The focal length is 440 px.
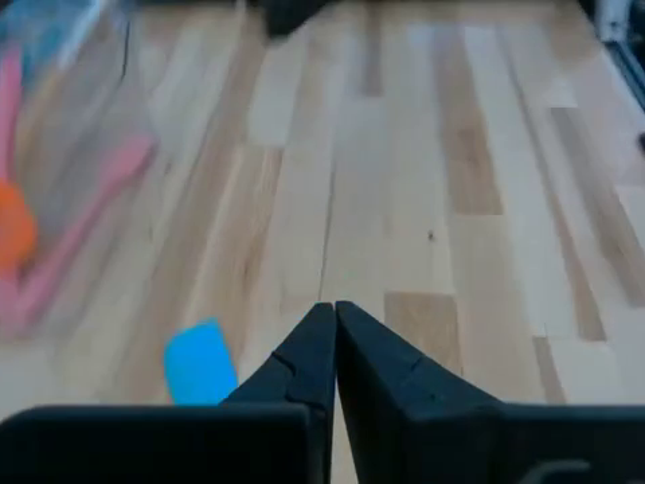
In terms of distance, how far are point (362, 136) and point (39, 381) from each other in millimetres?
312

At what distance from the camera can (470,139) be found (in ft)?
1.288

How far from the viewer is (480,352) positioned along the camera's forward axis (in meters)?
0.270

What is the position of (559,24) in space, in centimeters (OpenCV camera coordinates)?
(27.2, -24.9, 51.5)

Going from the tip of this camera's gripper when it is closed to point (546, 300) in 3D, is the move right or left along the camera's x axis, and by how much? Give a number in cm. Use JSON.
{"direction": "right", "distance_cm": 14.2}

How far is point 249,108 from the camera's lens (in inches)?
16.80

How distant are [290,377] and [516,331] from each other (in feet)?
0.819

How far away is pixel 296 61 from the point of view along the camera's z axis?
1.566 ft

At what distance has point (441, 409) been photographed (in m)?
0.058

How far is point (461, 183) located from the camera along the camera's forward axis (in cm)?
35.9

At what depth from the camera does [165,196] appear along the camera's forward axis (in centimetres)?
35.3

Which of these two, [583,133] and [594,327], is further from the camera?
[583,133]

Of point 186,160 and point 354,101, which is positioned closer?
point 186,160

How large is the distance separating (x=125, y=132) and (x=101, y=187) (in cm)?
7.5

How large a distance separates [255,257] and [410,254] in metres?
0.111

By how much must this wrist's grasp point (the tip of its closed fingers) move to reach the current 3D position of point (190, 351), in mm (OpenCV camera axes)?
(-86, 48, 157)

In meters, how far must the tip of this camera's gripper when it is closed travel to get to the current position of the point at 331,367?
0.039

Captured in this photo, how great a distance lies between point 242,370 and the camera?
0.860 feet

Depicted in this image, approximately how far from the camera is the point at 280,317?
284mm

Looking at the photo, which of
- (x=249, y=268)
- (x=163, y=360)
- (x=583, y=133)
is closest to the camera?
(x=163, y=360)

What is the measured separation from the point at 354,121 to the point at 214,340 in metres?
0.244

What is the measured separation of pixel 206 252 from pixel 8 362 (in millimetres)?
145

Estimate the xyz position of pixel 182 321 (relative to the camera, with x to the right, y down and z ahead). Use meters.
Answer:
(-0.093, 0.053, 0.282)

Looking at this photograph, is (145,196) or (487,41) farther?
(487,41)

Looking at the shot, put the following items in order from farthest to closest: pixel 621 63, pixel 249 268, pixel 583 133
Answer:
pixel 621 63 > pixel 583 133 > pixel 249 268

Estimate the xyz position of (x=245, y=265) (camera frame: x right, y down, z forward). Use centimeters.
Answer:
(-5.6, 1.7, 31.0)

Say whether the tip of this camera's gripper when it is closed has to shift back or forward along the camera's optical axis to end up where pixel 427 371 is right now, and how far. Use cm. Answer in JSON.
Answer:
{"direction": "back", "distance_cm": 4.0}
